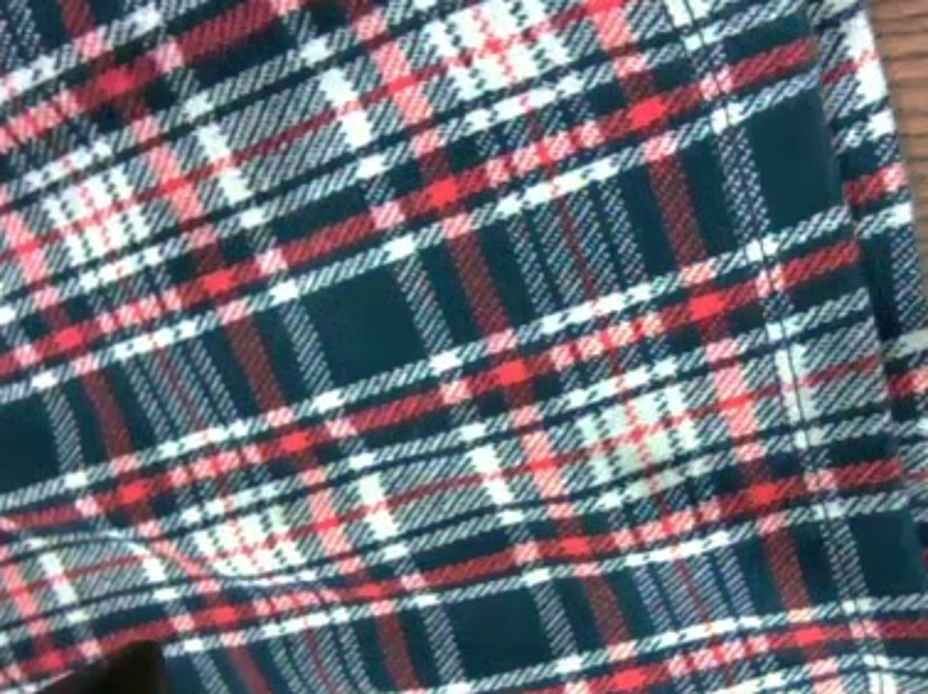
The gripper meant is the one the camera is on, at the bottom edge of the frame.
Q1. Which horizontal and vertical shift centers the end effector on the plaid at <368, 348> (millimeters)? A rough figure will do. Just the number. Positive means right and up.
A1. [-41, 14]

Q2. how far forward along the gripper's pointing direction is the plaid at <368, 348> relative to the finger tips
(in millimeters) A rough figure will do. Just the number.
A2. 74

